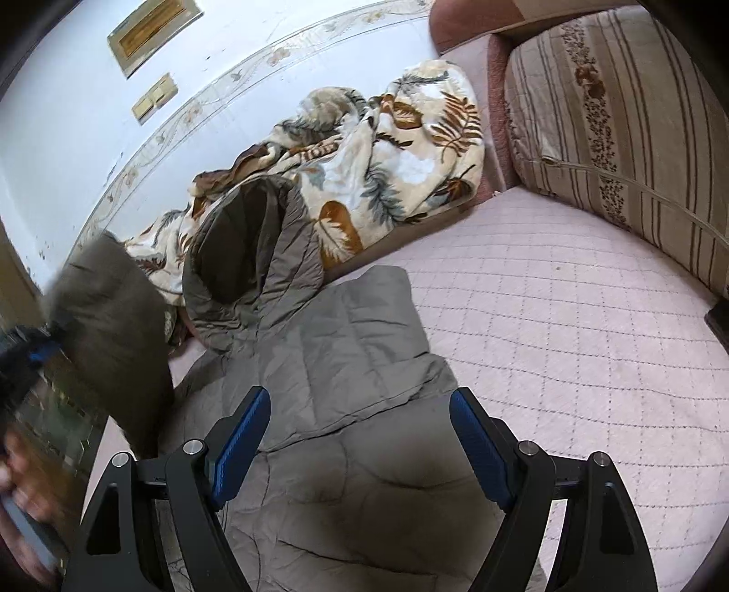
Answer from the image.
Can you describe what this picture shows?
A gripper with two blue-padded fingers is over a grey hooded jacket spread on a pale pink quilted surface, with a leaf-print blanket and a striped cushion behind it.
Depth of the jacket at column 328, row 364 from the viewer (inches)?
Close to 11.4 inches.
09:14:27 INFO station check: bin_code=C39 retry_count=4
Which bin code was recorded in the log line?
The log line recorded bin code C39.
Could you estimate how far the spot at column 409, row 431 is from the camera (inches)?
Close to 8.6 inches.
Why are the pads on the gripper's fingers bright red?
They aren't red; they're blue.
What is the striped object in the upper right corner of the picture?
A striped cushion
